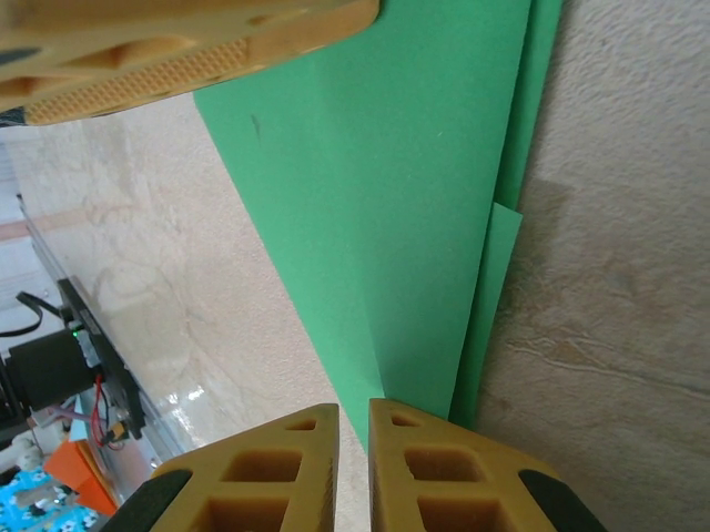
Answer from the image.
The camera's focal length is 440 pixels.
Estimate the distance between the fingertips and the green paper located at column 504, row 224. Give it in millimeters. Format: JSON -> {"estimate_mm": 54}
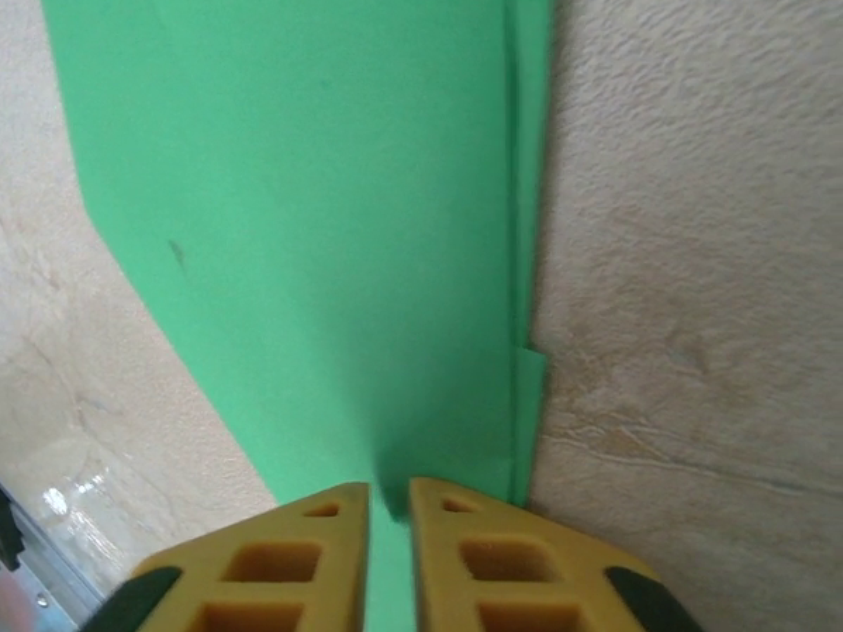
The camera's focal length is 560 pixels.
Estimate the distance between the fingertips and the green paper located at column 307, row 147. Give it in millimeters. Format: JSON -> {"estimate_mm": 60}
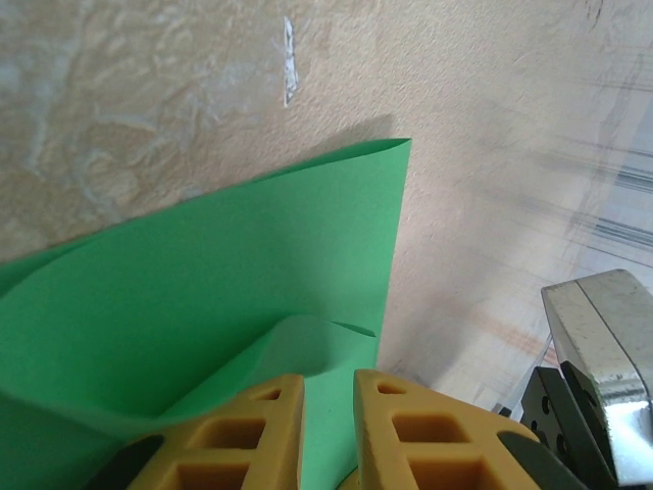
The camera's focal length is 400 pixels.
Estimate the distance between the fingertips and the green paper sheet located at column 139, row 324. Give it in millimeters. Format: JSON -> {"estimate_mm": 50}
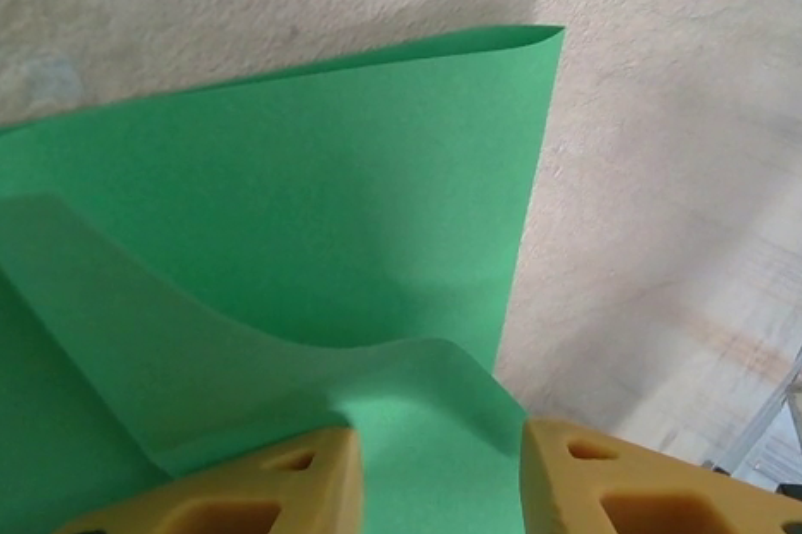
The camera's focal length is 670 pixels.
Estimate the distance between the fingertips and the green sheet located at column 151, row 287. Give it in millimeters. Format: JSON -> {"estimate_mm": 47}
